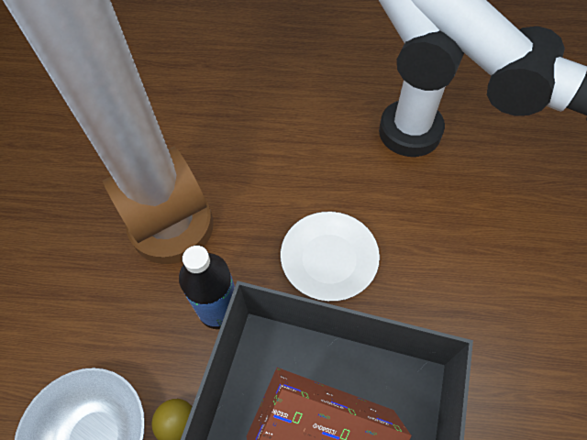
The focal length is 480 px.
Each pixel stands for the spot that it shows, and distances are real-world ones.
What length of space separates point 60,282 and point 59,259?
4.2cm

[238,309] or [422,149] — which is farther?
[422,149]

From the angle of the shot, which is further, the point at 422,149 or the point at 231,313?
the point at 422,149

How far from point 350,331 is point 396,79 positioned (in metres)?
0.54

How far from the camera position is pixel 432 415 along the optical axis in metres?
0.65

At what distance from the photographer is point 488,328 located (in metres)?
0.70

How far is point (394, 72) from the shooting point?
96.5 cm

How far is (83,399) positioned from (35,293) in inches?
7.71

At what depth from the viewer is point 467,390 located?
0.55 metres

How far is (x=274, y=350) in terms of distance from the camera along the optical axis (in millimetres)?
692

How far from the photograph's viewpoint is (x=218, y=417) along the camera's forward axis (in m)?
0.65

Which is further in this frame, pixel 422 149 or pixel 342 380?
pixel 422 149

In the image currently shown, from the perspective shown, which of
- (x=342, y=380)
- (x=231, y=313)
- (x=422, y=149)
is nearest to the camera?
(x=231, y=313)

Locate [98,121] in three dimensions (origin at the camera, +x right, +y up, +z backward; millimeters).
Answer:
(-202, 102, -496)

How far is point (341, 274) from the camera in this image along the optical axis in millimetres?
748

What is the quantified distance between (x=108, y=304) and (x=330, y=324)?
344 mm

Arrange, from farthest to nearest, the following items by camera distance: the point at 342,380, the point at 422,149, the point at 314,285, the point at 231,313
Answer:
the point at 422,149, the point at 314,285, the point at 342,380, the point at 231,313

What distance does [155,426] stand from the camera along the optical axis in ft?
1.98

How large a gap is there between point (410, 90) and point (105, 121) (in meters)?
0.48

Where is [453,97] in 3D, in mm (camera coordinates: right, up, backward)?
(310, 237, -929)

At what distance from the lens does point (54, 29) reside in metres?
0.39

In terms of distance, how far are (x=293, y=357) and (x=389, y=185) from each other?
1.114ft

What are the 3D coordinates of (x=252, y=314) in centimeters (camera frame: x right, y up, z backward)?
(-6.1, -14.3, -72.0)
